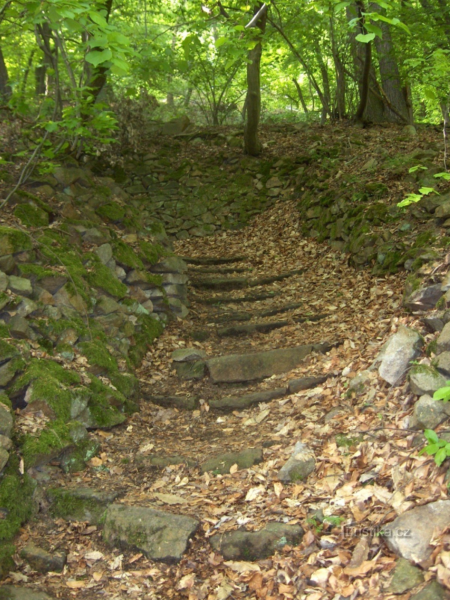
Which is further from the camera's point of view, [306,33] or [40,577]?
[306,33]

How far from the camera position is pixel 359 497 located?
2946 mm

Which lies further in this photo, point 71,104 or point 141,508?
point 71,104

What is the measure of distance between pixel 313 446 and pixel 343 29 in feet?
32.0

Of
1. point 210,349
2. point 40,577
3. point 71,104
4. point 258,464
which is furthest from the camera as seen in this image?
point 71,104

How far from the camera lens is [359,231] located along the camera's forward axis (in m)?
6.74

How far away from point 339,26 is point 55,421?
1022 cm

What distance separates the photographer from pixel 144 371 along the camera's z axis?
539cm

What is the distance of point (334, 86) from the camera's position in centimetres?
1182

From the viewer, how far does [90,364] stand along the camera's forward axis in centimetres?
454

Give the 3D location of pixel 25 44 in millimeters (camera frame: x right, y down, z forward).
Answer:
(-4048, -5173, 10044)

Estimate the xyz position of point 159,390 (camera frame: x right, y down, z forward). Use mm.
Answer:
(-671, 936, 5110)

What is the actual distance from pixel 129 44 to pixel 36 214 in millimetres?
2085

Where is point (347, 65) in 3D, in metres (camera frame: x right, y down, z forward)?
(2.73, -5.23, 11.06)

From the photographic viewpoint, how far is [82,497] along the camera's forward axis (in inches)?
134

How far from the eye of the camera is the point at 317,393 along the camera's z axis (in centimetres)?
439

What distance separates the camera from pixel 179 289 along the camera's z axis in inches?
261

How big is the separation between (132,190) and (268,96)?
7.03 meters

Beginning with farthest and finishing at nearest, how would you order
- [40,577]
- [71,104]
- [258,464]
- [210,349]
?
[71,104] → [210,349] → [258,464] → [40,577]

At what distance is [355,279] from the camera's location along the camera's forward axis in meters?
6.34

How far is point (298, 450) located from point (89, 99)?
426 cm

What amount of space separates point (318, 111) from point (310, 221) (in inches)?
219

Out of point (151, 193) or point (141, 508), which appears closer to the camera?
point (141, 508)
